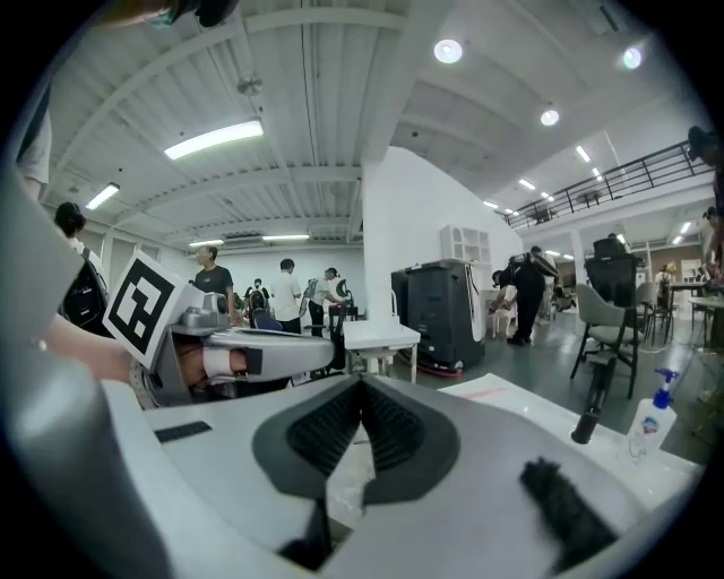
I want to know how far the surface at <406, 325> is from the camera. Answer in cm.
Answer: 185.8 cm
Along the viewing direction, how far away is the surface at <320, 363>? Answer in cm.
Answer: 13.3 cm
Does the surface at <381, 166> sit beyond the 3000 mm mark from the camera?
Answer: nope
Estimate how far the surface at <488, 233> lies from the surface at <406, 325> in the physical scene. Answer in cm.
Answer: 263.6 cm
